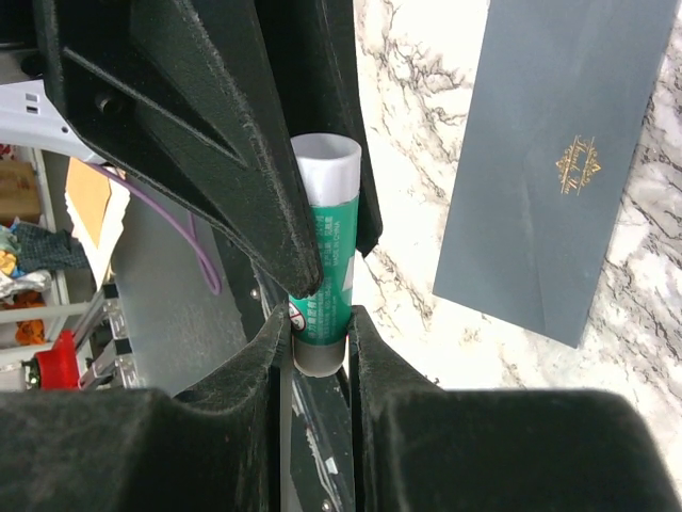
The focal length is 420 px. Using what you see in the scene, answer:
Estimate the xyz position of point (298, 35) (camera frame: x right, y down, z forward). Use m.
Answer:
(-0.011, -0.052, 0.096)

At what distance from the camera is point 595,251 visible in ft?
0.826

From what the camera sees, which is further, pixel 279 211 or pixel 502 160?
pixel 502 160

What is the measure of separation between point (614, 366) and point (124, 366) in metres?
0.808

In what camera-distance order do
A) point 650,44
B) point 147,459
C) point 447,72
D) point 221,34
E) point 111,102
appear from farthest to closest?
point 447,72
point 650,44
point 111,102
point 221,34
point 147,459

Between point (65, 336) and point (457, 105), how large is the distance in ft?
3.476

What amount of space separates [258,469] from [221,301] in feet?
1.691

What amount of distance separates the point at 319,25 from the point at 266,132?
0.029 m

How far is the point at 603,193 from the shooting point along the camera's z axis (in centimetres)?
24.8

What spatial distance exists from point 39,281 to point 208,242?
1.794 m

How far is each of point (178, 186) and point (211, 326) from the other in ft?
1.617

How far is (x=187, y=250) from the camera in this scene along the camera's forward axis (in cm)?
61.4

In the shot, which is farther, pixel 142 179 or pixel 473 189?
pixel 473 189

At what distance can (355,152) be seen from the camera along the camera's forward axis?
0.101 metres

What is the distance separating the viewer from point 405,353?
0.357m

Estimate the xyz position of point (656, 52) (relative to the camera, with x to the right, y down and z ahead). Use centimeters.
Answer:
(17.3, -11.4, 22.9)

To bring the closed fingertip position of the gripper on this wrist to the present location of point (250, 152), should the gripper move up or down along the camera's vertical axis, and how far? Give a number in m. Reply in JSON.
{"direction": "up", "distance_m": 0.044}

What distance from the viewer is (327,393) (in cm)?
42.2

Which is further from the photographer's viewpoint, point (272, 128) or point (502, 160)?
point (502, 160)

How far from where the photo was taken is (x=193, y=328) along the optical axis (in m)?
0.612

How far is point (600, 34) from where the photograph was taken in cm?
24.7

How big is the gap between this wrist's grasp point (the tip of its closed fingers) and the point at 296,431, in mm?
52

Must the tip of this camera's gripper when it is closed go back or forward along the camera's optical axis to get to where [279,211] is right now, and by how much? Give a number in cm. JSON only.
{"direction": "back", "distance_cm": 4.9}

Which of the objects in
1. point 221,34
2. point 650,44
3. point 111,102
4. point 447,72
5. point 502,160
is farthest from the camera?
point 447,72

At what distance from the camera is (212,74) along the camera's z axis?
0.087m

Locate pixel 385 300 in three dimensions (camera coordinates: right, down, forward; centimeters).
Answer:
(3.6, 3.6, 37.0)

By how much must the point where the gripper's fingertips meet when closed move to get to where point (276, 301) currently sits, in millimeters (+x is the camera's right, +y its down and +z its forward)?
(-71, 28, 323)
